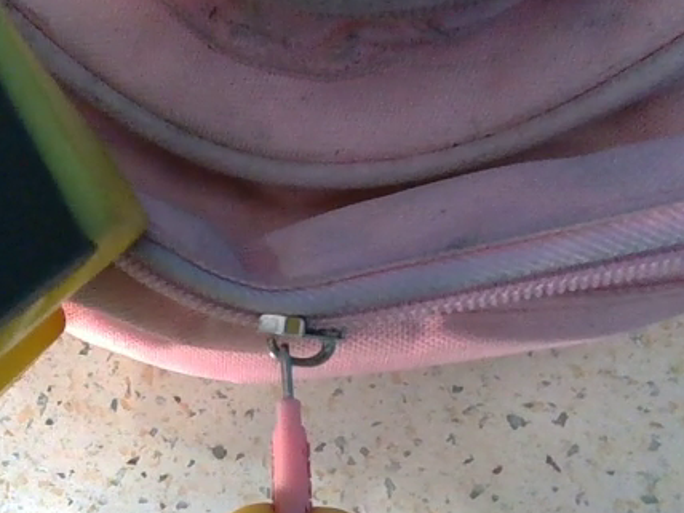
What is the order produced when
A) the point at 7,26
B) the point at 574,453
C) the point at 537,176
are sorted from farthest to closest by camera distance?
the point at 574,453 > the point at 537,176 > the point at 7,26

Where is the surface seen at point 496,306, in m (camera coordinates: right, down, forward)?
(0.023, 0.007, 0.094)

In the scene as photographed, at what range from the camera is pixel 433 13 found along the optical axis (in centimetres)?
10.2

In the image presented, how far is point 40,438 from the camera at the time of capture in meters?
0.155

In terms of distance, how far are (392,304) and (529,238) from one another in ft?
0.069

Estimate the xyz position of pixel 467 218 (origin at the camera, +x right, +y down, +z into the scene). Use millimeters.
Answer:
(18, -5, 93)

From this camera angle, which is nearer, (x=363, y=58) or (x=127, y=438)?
(x=363, y=58)

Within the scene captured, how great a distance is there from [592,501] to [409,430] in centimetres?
4.2

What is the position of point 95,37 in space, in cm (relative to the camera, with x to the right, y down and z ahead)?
(-4.0, -3.5, 10.1)

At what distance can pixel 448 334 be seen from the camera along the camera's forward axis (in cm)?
9.8

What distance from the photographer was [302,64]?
0.105 metres

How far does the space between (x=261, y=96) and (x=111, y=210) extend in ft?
0.143

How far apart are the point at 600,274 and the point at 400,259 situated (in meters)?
0.028

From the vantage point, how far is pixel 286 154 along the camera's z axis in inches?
4.13

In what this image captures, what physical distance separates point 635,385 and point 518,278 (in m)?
0.072

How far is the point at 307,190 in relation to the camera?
11.1 cm

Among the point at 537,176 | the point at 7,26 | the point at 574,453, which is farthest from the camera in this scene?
the point at 574,453

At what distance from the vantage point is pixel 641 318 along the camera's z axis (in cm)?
10.4

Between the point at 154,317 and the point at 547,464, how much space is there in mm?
95

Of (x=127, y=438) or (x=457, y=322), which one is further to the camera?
(x=127, y=438)

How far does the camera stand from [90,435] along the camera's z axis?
15.4 centimetres

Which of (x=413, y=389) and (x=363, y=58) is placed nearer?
(x=363, y=58)

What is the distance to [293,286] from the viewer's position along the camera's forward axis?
0.298ft
